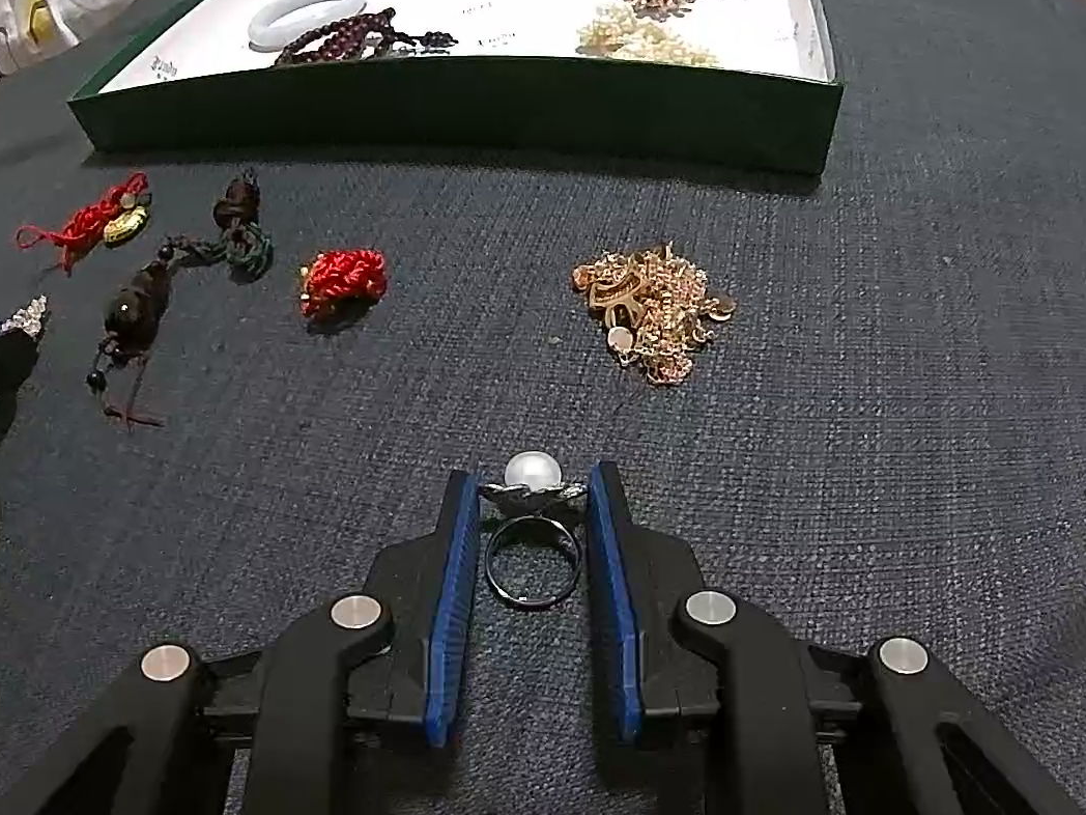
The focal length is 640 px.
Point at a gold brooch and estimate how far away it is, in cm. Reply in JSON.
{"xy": [655, 304], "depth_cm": 15.2}
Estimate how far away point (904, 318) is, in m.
0.147
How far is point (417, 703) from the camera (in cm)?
6.3
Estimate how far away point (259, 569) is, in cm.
12.7
